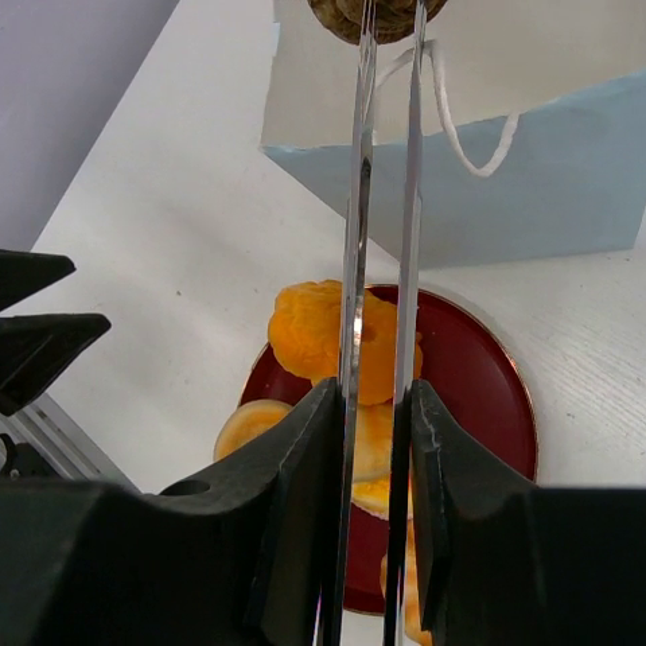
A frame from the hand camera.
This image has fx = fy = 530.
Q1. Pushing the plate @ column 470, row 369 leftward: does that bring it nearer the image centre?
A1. yes

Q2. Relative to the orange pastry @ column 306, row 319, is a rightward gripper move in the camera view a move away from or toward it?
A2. away from

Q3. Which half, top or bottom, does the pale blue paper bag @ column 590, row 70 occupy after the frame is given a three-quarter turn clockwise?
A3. top

